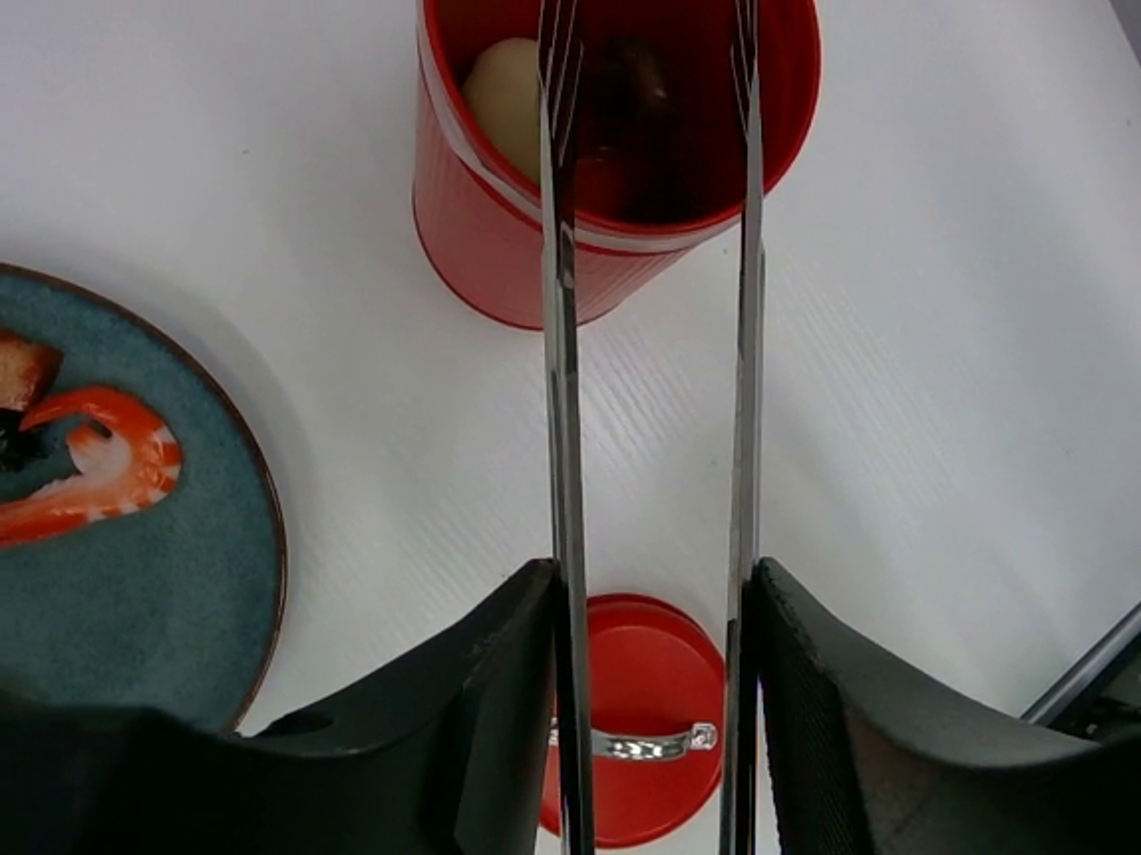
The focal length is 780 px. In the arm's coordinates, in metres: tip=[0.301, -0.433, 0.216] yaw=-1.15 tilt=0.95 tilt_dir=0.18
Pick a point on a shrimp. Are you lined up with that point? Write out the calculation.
Shrimp: pixel (130, 468)
Where the gripper would land if lowered straight down: (515, 540)
Error right in the picture ≈ -0.140 m
Error up in the picture ≈ 0.028 m
Picture right, in the arm's axes = (cos(yaw), sin(yaw)) = (cos(-1.15), sin(-1.15)) = (0.408, -0.913)
Picture up, in the arm's axes = (-sin(yaw), cos(yaw)) = (0.913, 0.408)
Move = error right × picture right + error up × picture up = -0.140 × (0.408, -0.913) + 0.028 × (0.913, 0.408) = (-0.032, 0.139) m
Goal = tip + move = (0.301, -0.433) + (-0.032, 0.139) = (0.269, -0.294) m
Distance to move = √((-0.032)² + 0.139²) = 0.143 m
Lined up (within 0.02 m)? 0.143 ≥ 0.02, so no
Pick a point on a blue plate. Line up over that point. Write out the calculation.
Blue plate: pixel (152, 607)
Where the gripper would land if lowered straight down: (515, 540)
Error right in the picture ≈ -0.136 m
Error up in the picture ≈ -0.022 m
Picture right, in the arm's axes = (cos(yaw), sin(yaw)) = (cos(-1.15), sin(-1.15)) = (0.408, -0.913)
Picture up, in the arm's axes = (-sin(yaw), cos(yaw)) = (0.913, 0.408)
Move = error right × picture right + error up × picture up = -0.136 × (0.408, -0.913) + (-0.022) × (0.913, 0.408) = (-0.076, 0.115) m
Goal = tip + move = (0.301, -0.433) + (-0.076, 0.115) = (0.225, -0.318) m
Distance to move = √((-0.076)² + 0.115²) = 0.138 m
Lined up before the move (within 0.02 m)? 0.138 ≥ 0.02, so no
